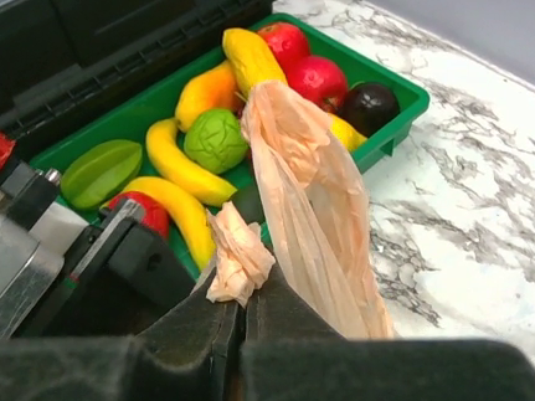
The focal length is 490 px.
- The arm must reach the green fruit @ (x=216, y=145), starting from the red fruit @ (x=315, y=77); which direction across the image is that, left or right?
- left
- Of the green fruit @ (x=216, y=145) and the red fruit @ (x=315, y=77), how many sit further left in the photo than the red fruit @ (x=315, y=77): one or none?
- one
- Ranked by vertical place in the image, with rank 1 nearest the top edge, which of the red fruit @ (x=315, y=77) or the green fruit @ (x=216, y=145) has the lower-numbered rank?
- the red fruit
